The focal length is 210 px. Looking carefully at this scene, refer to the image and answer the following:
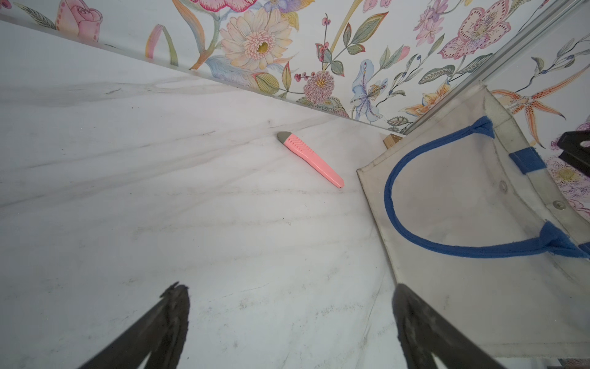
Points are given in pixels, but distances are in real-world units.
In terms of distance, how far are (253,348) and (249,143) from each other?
26.0 centimetres

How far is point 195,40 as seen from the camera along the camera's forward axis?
0.369 m

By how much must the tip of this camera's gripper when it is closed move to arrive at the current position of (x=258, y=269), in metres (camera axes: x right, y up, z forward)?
(-0.041, -0.050, 0.153)

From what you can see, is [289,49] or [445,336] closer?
[445,336]

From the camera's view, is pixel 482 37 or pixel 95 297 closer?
pixel 95 297

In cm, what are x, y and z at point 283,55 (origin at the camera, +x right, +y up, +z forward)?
(-1.8, 24.9, 44.1)

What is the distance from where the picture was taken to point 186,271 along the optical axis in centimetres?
21.2

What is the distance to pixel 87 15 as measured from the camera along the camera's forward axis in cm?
30.3

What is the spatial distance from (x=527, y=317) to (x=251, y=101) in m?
0.485

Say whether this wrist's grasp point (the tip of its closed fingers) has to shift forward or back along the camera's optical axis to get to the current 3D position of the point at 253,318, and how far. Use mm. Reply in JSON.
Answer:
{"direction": "forward", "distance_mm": 124}

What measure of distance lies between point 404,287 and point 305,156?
1.024 ft

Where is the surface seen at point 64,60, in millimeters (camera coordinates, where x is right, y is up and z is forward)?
(-293, 144, 265)

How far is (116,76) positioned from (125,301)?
0.919ft

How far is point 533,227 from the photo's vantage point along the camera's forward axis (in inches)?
8.35

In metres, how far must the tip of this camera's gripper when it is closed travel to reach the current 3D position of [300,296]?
0.182

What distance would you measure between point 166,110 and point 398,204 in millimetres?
414

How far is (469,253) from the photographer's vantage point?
0.816 ft

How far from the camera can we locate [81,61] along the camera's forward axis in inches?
10.86

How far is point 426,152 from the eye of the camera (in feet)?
1.162

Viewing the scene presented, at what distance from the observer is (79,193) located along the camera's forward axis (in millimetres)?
201

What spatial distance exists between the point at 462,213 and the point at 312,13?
414 millimetres

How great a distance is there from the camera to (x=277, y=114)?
433 mm

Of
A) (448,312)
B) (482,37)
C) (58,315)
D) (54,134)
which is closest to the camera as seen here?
(58,315)

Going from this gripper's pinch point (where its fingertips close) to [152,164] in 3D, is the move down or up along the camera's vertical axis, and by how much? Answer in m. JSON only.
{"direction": "up", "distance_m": 0.068}

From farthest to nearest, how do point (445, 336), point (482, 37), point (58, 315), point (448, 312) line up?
point (482, 37) → point (448, 312) → point (58, 315) → point (445, 336)

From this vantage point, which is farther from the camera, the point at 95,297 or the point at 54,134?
the point at 54,134

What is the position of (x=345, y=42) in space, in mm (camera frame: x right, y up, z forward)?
(120, 288, 465)
